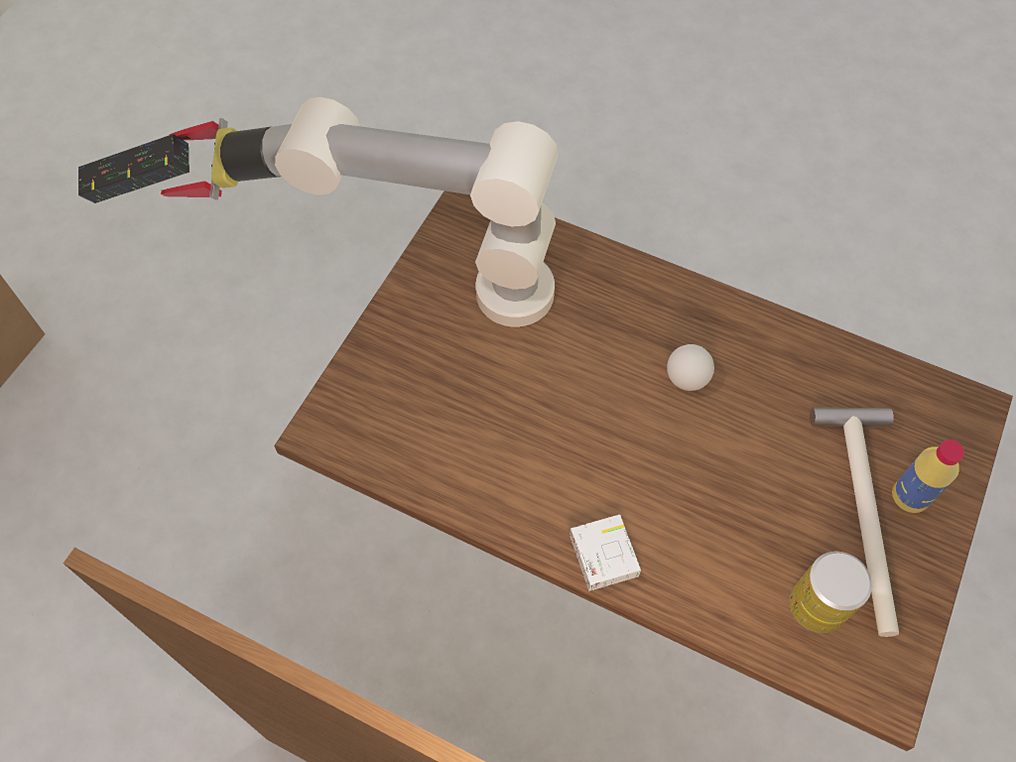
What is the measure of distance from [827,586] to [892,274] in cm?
154.1

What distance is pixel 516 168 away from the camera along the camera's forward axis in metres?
1.258

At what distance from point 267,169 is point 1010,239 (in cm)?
201.4

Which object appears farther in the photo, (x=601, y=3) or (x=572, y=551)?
(x=601, y=3)

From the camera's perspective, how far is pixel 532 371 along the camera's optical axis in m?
1.488

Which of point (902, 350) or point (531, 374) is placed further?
point (902, 350)

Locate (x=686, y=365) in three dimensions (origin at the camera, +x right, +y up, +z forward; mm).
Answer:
(250, 22, 1423)

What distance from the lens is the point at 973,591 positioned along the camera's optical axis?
2151 mm

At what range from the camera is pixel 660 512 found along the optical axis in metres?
1.382

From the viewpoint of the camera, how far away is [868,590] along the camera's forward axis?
1.217 meters

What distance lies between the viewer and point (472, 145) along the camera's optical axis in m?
1.307

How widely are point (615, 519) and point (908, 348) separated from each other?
1395mm

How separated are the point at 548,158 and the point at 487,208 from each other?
10.0cm

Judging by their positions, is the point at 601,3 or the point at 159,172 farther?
the point at 601,3

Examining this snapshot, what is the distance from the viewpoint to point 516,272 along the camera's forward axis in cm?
141.1

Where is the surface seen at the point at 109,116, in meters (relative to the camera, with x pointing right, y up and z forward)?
(-1.099, 0.729, 2.793)

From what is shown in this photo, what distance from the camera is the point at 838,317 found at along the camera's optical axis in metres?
2.484
